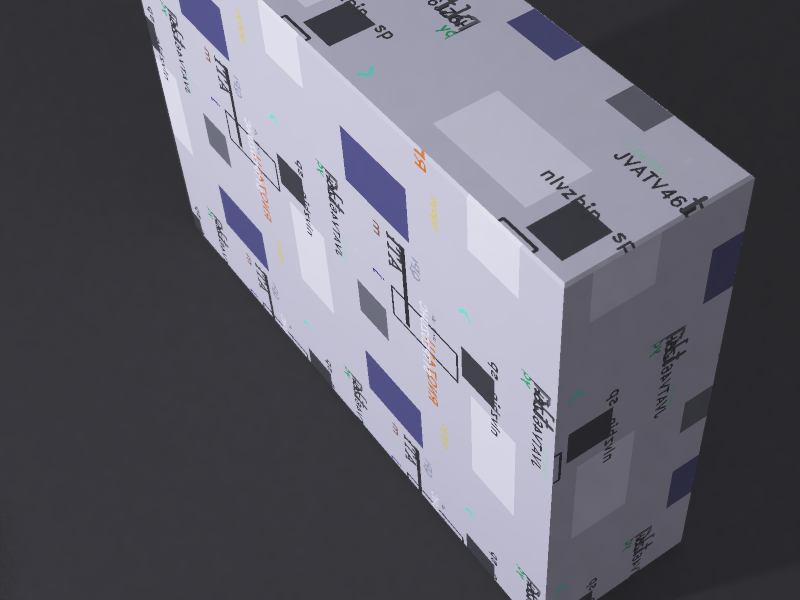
Input: Given the surface at (492, 453) and the surface at (559, 19), return the one farther from the camera. Answer in a sentence.
Output: Of the surface at (492, 453) and the surface at (559, 19), the one with the larger depth is the surface at (559, 19).
Input: Let me check the distance from the surface at (295, 193) to the surface at (272, 486). Report lengths in mm. Reply in plain English.
Output: Straight-line distance, the surface at (295, 193) to the surface at (272, 486): 103 mm.
Input: am i right that the surface at (52, 554) is further from camera than the surface at (595, 463)
(yes/no)
Output: Yes
Input: In this picture, how far from the camera is the surface at (295, 193) (mm)? Answer in a sentence.
Output: The camera is separated from the surface at (295, 193) by 403 mm.
